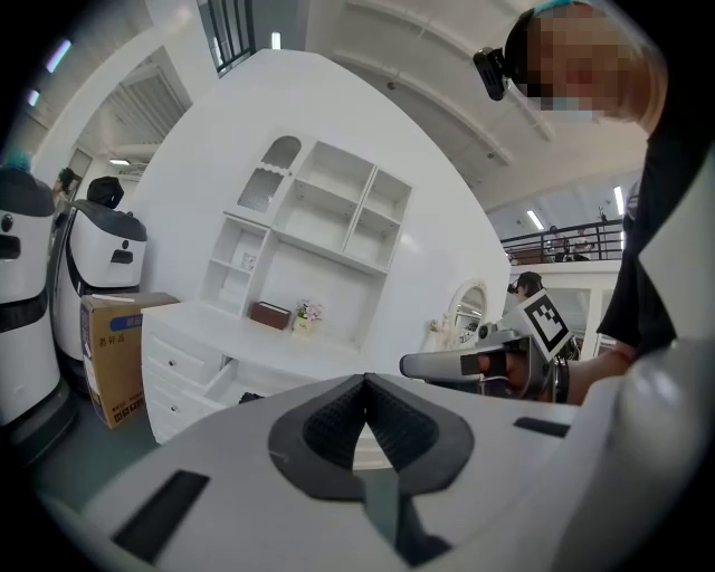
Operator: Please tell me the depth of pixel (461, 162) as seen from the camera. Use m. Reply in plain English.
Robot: Pixel (461, 162) lies at roughly 4.16m from the camera.
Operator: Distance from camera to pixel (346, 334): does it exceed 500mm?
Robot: Yep.
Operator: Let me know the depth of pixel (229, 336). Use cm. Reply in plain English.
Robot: From the viewpoint of this photo, pixel (229, 336) is 55cm away.
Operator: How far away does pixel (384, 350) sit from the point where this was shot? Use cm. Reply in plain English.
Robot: Pixel (384, 350) has a depth from the camera of 124cm.
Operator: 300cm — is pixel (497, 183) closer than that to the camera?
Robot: Nope.
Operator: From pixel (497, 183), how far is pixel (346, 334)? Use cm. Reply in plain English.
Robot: The distance of pixel (497, 183) from pixel (346, 334) is about 643cm.
